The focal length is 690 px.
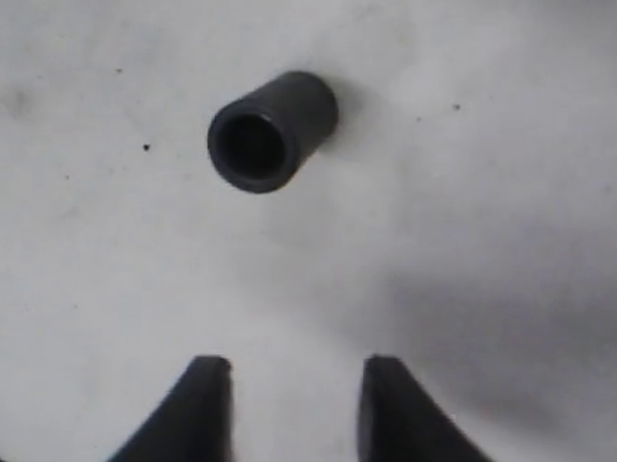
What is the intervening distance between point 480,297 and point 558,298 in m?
0.016

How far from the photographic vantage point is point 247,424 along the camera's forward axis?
18.8 centimetres

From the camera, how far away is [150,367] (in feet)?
0.625

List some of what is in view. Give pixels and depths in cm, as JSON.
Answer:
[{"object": "sleeve", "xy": [269, 132], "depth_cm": 13.3}]

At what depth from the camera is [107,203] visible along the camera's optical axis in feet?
0.572

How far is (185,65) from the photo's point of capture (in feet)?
0.508

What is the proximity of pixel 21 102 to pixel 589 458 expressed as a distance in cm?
16.0

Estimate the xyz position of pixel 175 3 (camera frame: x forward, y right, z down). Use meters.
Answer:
(0.150, -0.029, -0.050)

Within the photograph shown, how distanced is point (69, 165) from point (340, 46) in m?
0.076

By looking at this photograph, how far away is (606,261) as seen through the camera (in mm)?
145

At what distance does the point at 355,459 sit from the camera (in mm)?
182

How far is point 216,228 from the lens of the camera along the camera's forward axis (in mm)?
168

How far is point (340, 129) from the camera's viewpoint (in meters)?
0.150

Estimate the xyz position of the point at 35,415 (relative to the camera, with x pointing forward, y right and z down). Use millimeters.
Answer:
(210, -83, 56)

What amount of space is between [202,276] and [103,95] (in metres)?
0.050

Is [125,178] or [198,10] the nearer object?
[198,10]

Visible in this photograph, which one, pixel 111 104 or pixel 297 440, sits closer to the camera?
pixel 111 104
